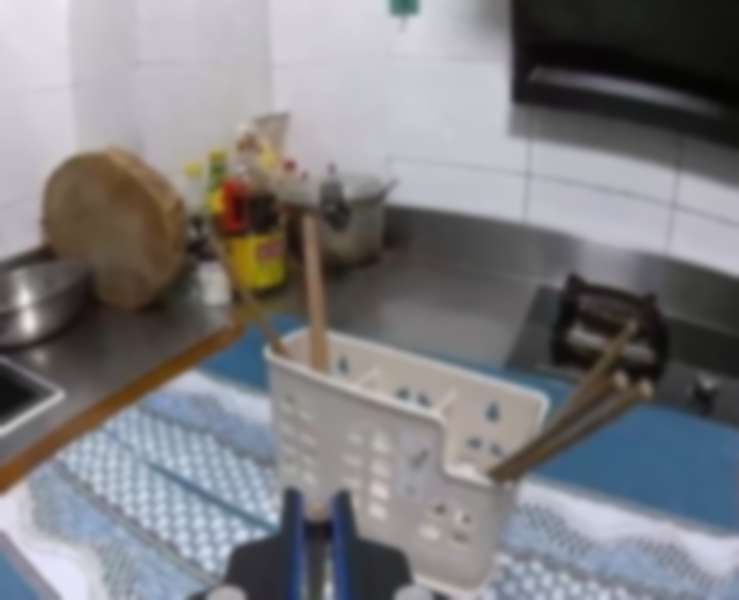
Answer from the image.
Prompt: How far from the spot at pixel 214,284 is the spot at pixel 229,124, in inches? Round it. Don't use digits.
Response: Eighteen inches

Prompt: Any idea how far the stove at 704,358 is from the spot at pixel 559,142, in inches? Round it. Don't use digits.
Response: Twenty-one inches

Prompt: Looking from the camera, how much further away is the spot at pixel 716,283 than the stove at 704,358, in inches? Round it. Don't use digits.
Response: Five inches

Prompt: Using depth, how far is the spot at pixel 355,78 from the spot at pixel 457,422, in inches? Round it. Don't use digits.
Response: Thirty-nine inches

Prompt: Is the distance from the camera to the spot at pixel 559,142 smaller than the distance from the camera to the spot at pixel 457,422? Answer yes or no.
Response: No

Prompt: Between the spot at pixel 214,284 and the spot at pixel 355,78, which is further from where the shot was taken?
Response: The spot at pixel 355,78

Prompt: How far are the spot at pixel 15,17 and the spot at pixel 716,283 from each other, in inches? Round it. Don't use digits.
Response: Sixty-three inches

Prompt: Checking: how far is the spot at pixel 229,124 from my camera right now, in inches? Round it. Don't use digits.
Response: Forty-three inches

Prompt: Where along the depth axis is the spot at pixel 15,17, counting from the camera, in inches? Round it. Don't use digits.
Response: Twenty-nine inches

